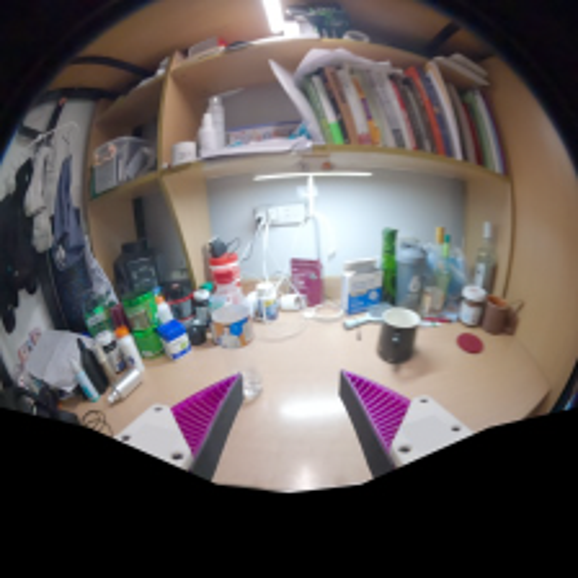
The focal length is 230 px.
Input: How much farther away does the spot at pixel 323,153 sit than the spot at pixel 241,476? Reply in plain English.
Output: I'd say 20.2 cm.
Input: How far is it from the point at 148,323 over to the spot at pixel 241,476? Reply in plain English.
Output: I get 41.8 cm.
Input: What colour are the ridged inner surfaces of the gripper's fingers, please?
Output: The ridged inner surfaces of the gripper's fingers are magenta.
Input: In this picture, how far from the camera is the point at 148,323? Reply in plain English.
Output: Roughly 47.9 cm.
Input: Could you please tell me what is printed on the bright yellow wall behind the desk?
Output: The wall behind the desk is actually a pale grey, not bright yellow, and it has a power outlet on it.
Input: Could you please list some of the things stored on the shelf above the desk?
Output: Books, white bottles and papers
Input: Which is closer to the camera if you compare the spot at pixel 295,370 and the spot at pixel 274,460? Reply in plain English.
Output: I'd say the spot at pixel 274,460.
